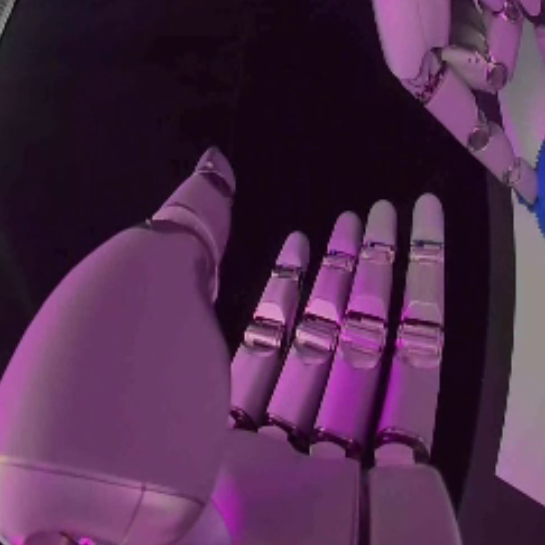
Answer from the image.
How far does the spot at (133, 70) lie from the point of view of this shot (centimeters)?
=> Roughly 61.2 cm.
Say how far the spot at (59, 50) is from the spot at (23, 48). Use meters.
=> Roughly 0.337 m.
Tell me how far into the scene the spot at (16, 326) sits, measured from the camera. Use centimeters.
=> Roughly 54.7 cm.
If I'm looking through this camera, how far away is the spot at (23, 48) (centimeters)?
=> Roughly 80.5 cm.
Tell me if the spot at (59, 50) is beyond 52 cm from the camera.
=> Yes.
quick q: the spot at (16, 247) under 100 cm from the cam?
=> Yes.
